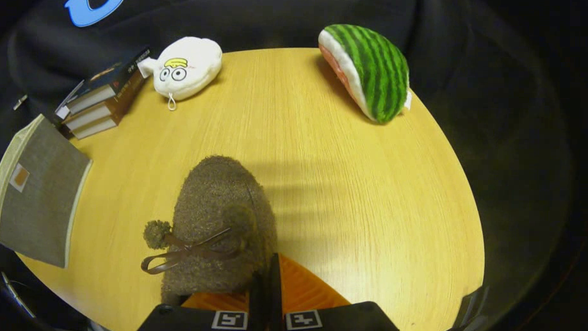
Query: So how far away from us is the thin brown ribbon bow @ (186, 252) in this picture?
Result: around 10.2 cm
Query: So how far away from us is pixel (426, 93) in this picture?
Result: around 64.5 cm
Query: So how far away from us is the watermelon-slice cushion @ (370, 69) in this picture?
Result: around 28.2 cm
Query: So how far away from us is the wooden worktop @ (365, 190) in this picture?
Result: around 25.6 cm
